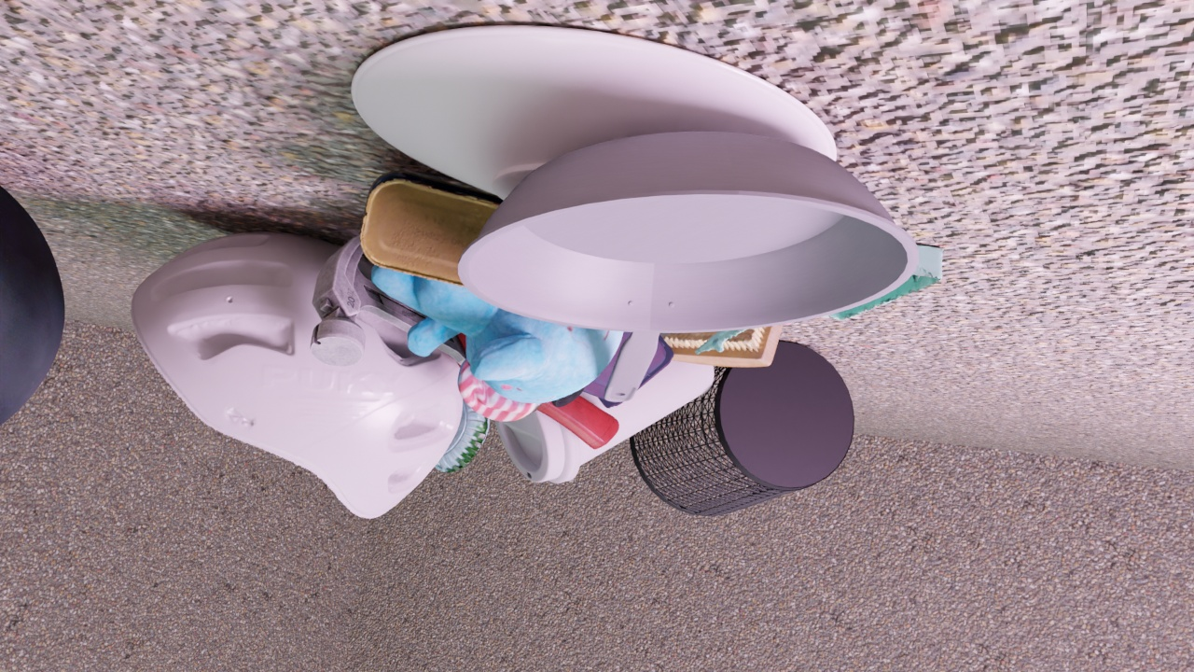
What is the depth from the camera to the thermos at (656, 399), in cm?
90.2
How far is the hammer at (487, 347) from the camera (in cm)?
71.5
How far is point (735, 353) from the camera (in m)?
0.810
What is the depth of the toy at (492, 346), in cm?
58.9
